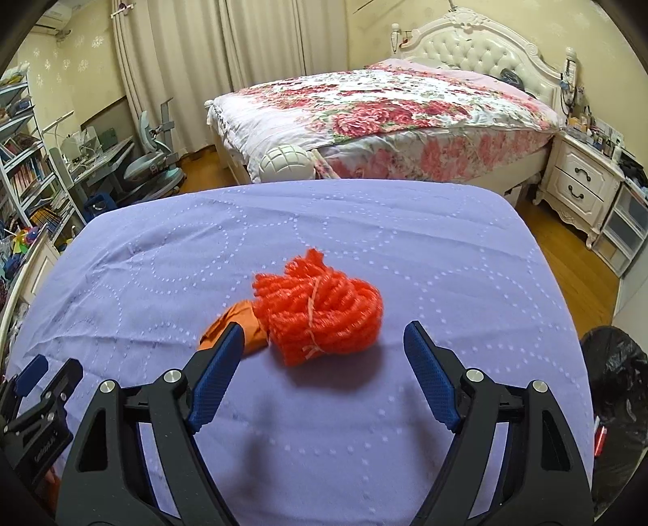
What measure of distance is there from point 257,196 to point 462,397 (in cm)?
28.0

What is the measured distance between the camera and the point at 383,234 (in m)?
0.215

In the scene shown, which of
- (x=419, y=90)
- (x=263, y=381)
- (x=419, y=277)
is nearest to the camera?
(x=263, y=381)

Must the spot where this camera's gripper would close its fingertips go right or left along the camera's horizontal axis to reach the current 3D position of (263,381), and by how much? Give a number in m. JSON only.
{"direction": "left", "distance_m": 0.039}

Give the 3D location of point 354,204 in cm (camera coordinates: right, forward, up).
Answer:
(3.1, 25.0, 5.8)

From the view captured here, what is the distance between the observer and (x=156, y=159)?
153.8 centimetres

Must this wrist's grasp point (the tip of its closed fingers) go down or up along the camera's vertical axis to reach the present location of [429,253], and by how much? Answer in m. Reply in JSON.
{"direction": "up", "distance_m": 0.043}

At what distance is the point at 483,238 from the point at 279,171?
28.5cm

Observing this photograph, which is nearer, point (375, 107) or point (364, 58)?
point (375, 107)

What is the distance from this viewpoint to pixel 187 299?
189mm

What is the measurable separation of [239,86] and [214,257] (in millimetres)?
2583

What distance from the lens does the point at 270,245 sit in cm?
22.2

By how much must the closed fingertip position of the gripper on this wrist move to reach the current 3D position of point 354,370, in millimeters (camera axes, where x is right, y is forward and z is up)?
(17, 9, -28)

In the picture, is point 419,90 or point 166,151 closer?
point 419,90

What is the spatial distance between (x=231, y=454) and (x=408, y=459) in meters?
0.099

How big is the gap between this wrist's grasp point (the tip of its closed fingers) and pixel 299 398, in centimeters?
4.7

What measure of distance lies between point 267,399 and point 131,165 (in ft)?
7.790

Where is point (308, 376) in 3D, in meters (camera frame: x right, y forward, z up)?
(-0.010, 0.139, -0.070)

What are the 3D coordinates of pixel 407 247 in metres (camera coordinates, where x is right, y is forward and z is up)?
(0.069, 0.201, 0.011)

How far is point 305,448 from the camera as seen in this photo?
0.108 metres

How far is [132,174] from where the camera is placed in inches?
59.03

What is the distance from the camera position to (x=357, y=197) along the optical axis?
25.8cm

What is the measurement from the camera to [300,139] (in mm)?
415

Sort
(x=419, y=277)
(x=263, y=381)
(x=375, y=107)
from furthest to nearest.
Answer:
(x=375, y=107), (x=419, y=277), (x=263, y=381)

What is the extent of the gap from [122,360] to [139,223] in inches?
9.02

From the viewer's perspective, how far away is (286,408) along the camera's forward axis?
12.5cm

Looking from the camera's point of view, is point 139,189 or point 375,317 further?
point 139,189
